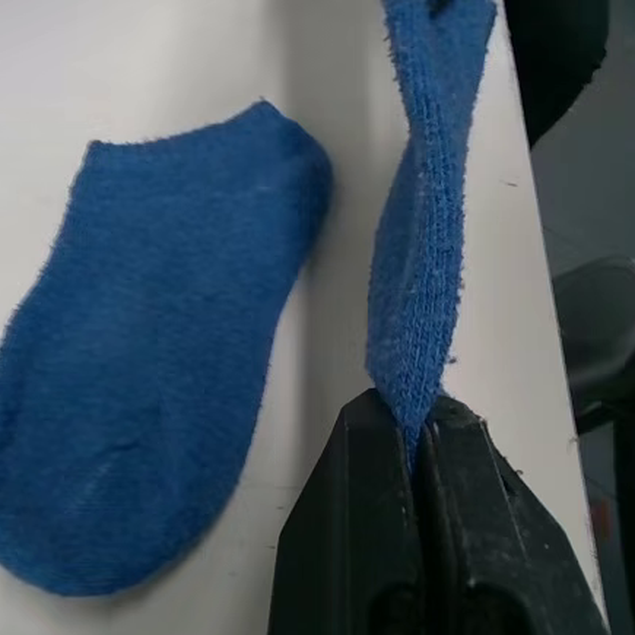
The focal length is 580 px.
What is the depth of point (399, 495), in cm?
6.5
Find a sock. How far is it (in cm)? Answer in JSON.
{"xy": [105, 445], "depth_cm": 13.9}
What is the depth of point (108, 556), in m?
0.126
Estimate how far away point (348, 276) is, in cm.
18.8
